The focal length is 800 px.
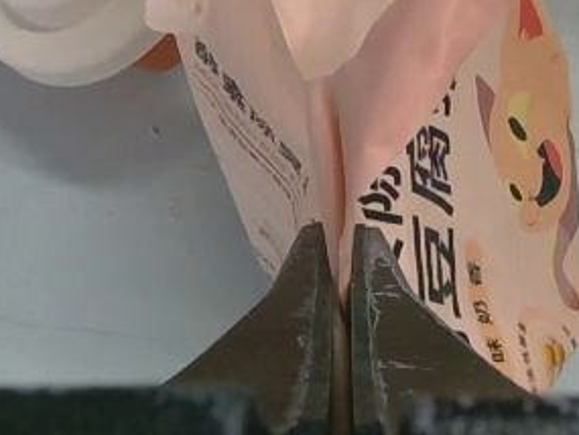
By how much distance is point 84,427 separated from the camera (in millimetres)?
35

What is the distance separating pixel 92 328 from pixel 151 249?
5.3 centimetres

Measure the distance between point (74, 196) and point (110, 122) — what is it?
4.6 centimetres

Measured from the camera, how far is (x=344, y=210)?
0.472ft

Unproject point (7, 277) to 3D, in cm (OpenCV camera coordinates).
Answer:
(-15.8, 3.2, 46.6)

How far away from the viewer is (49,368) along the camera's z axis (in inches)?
17.68

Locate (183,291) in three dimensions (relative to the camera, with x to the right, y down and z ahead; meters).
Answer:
(-0.055, 0.038, 0.435)

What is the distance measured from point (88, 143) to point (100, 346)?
0.114 metres

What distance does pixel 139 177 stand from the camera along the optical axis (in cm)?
45.2

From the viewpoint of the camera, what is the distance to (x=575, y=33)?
39.8cm

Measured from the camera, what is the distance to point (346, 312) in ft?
0.345

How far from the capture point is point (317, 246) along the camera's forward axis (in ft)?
0.426

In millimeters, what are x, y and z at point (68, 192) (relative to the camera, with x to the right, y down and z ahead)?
(-125, -15, 464)

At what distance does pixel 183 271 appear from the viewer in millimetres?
437

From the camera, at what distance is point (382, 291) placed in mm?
109
